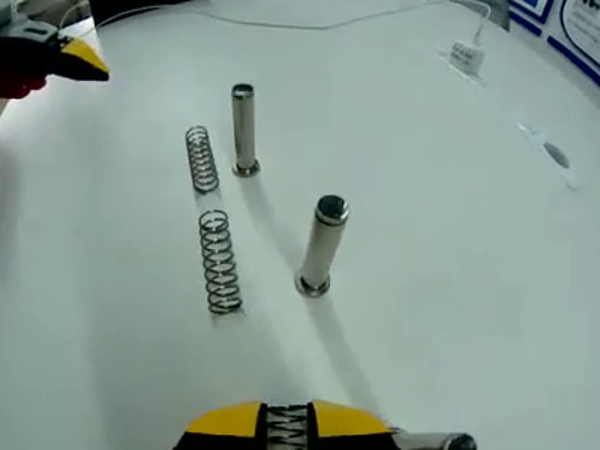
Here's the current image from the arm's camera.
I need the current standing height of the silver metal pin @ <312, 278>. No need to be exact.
I'd say 58mm.

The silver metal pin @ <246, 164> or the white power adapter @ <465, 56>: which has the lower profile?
The white power adapter is less tall.

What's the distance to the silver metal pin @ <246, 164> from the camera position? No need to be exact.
I'd estimate 182mm.

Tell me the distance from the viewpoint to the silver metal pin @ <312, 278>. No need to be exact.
Maybe 139mm.

